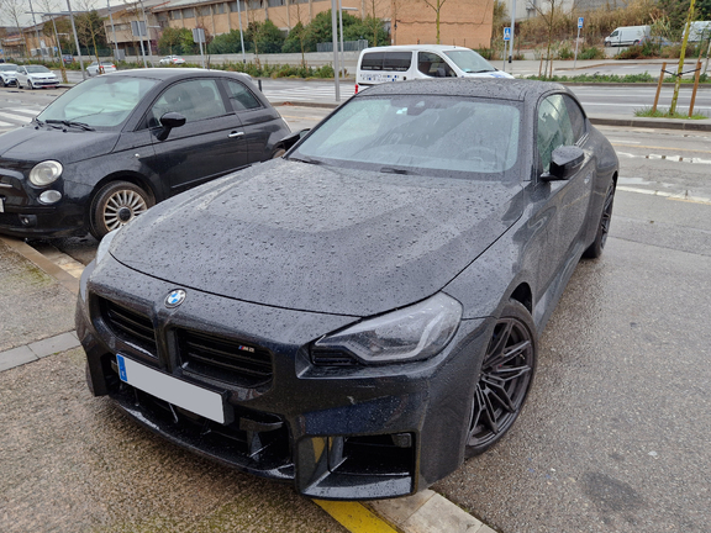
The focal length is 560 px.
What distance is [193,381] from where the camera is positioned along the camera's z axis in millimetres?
2022

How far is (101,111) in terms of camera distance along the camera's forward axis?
571 cm

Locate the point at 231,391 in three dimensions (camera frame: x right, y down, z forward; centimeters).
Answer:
(-43, 44, 196)

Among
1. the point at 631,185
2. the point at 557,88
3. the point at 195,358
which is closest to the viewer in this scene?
the point at 195,358

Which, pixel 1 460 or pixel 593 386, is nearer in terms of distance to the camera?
pixel 1 460

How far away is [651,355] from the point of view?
332 cm

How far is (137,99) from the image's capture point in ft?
18.5

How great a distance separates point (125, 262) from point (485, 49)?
49530 mm

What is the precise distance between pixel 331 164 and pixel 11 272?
10.1 ft

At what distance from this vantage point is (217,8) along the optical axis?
70883mm

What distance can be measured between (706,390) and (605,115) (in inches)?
548

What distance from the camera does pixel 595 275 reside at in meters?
4.61

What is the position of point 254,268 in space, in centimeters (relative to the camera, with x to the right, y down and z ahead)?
(-38, 1, 213)

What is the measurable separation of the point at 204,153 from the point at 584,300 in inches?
157

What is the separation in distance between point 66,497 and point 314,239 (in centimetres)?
143

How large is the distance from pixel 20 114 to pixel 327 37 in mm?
34705

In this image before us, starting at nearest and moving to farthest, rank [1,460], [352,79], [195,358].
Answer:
1. [195,358]
2. [1,460]
3. [352,79]

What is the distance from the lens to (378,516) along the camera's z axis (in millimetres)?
2151

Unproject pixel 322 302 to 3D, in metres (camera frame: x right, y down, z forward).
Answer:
(-0.11, 0.13, 1.95)

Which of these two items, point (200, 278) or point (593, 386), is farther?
point (593, 386)

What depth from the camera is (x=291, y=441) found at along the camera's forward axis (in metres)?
1.91

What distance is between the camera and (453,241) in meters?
2.29

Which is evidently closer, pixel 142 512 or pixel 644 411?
pixel 142 512
